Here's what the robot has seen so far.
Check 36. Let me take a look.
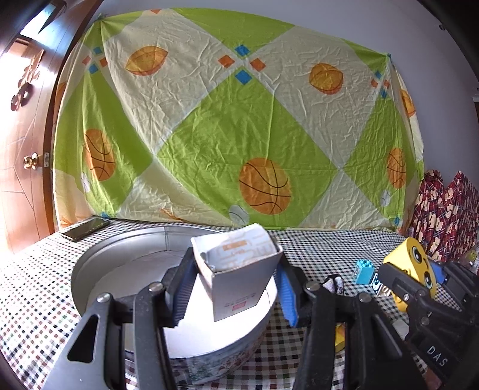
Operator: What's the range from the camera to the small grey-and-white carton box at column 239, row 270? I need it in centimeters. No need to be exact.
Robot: 9
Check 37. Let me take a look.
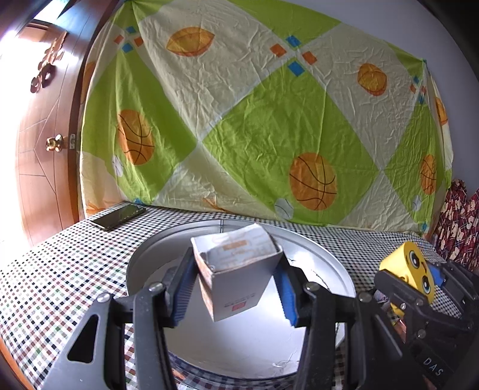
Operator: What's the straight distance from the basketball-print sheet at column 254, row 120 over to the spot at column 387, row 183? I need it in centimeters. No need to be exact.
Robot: 48
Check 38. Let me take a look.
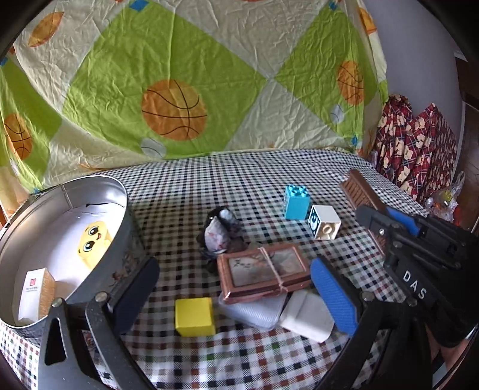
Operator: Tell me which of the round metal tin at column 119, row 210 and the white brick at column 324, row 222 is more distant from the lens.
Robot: round metal tin
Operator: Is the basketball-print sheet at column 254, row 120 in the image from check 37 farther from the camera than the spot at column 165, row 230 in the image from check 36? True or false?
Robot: true
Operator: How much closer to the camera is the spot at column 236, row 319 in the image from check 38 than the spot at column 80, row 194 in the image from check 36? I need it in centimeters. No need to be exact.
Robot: 34
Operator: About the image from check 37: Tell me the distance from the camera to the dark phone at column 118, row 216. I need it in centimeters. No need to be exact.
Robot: 41
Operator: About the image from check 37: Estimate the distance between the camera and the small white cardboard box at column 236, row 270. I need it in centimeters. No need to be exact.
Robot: 9
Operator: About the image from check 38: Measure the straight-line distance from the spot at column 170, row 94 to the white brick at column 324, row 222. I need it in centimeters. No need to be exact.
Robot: 40
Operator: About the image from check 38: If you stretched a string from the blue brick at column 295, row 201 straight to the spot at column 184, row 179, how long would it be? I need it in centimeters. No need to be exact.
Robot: 23
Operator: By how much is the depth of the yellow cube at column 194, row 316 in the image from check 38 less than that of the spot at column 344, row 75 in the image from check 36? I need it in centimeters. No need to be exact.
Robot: 31
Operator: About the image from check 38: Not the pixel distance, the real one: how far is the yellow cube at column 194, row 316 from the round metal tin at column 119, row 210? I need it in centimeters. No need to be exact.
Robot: 21
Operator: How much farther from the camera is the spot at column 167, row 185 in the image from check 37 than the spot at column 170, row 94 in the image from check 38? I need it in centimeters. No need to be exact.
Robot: 15
